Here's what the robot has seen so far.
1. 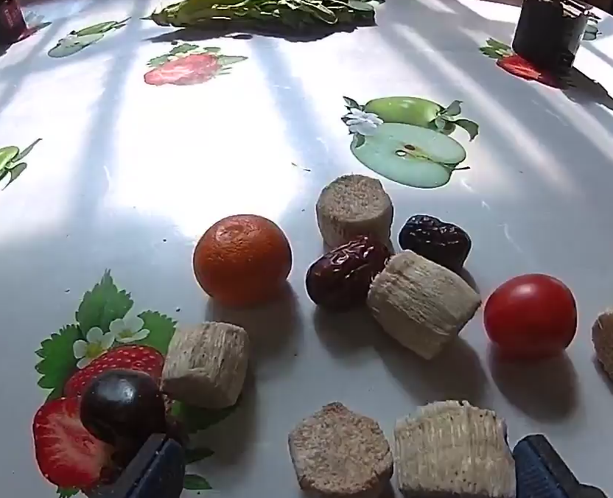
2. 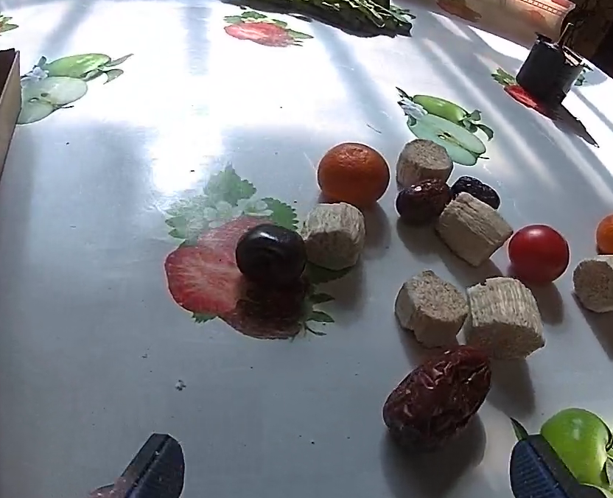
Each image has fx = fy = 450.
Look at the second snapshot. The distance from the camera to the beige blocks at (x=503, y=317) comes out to 15.3 cm.
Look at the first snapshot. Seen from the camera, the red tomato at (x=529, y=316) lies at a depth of 12.4 cm.
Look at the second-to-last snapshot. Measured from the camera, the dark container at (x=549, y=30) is 29.0 cm away.
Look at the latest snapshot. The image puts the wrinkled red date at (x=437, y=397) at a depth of 12.5 cm.
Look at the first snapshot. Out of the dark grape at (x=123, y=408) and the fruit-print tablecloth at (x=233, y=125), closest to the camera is the dark grape.
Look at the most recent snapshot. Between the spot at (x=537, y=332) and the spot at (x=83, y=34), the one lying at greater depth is the spot at (x=83, y=34).
